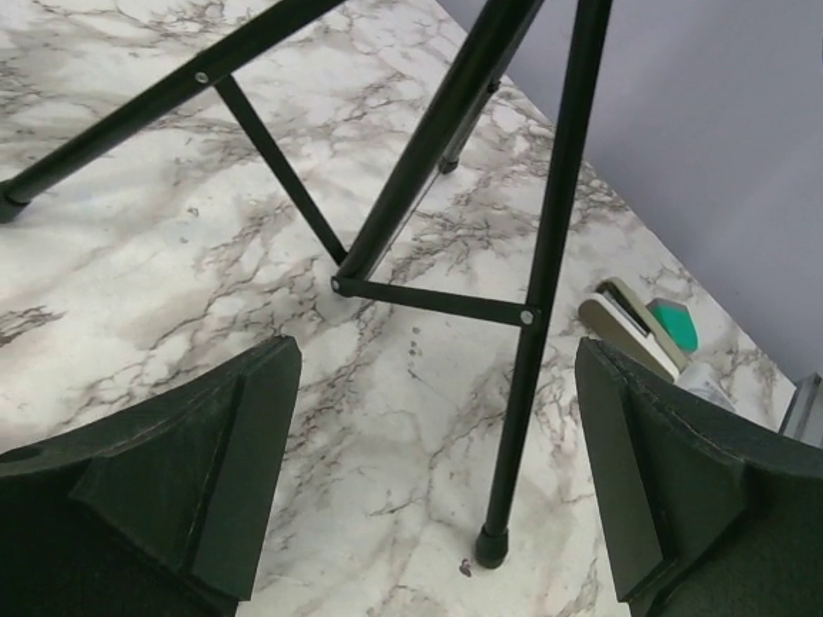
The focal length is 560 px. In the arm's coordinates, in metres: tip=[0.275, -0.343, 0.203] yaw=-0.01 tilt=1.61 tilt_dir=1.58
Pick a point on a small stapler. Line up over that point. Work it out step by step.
Small stapler: pixel (635, 321)
Where the gripper would land: (262, 547)
Offset right in the picture ~ 0.267 m
Offset up in the picture ~ 0.220 m
Picture right, in the arm's axes = (cos(yaw), sin(yaw)) = (cos(-0.01), sin(-0.01)) = (1.000, -0.010)
Picture up, in the arm's axes = (-sin(yaw), cos(yaw)) = (0.010, 1.000)
Move = offset right * picture right + offset up * picture up = 0.267 * (1.000, -0.010) + 0.220 * (0.010, 1.000) = (0.269, 0.217) m
Goal = tip + move = (0.275, -0.343) + (0.269, 0.217) = (0.544, -0.126) m
Distance to move = sqrt(0.269**2 + 0.217**2) = 0.346 m
Lined up before the move (within 0.02 m)? 0.346 >= 0.02, so no
